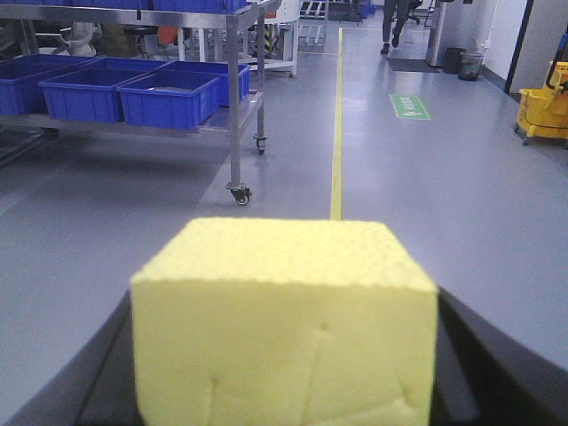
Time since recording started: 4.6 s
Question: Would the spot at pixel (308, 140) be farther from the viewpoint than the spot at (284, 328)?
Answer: Yes.

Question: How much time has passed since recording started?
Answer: 4.6 s

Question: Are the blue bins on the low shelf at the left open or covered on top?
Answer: Open

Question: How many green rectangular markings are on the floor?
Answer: One

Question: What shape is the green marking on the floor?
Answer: Rectangular

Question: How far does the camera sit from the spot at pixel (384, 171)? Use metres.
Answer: 2.55 meters.

